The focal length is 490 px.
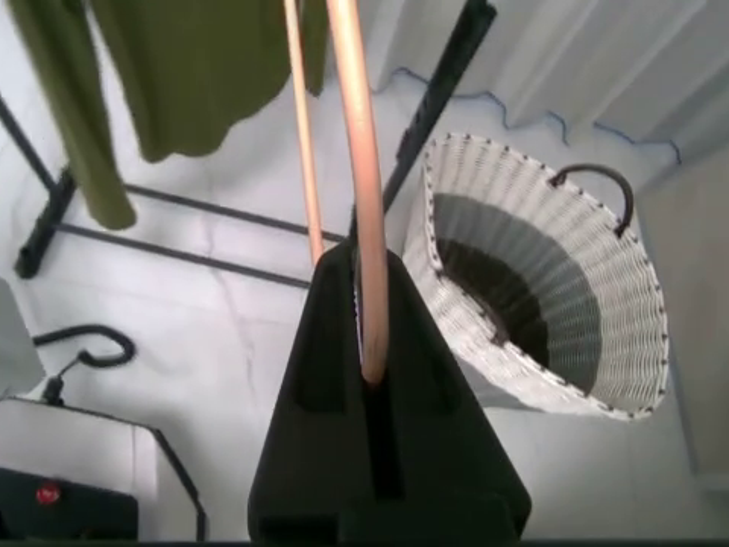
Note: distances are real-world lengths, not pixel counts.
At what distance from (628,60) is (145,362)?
1424 mm

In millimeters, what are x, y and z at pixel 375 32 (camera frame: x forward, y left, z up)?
(1274, -27, 626)

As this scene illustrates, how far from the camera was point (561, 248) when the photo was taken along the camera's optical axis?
0.980 metres

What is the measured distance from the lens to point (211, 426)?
99.5 cm

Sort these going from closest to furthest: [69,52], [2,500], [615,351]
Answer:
[69,52]
[2,500]
[615,351]

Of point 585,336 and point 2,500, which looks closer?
point 2,500

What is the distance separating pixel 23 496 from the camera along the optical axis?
63.6 cm

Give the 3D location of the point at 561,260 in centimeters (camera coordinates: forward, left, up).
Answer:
(99.5, -38.0, 2.5)

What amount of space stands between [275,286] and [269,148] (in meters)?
0.393

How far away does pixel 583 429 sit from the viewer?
1.198 m

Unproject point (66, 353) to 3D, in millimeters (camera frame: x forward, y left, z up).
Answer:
(967, 630, -169)

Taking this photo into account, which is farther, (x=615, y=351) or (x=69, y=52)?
(x=615, y=351)

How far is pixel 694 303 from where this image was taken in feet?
4.300

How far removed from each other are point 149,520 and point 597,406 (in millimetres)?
662

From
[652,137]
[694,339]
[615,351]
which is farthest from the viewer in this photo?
[652,137]

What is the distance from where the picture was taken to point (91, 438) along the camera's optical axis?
693 millimetres

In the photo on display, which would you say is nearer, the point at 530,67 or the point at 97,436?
the point at 97,436

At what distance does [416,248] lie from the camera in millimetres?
845

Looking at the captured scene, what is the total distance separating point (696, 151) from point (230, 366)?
1552 mm

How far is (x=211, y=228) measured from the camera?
1161 mm

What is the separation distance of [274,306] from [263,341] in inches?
3.42

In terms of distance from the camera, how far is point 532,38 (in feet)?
4.335

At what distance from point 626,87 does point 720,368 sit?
765 millimetres
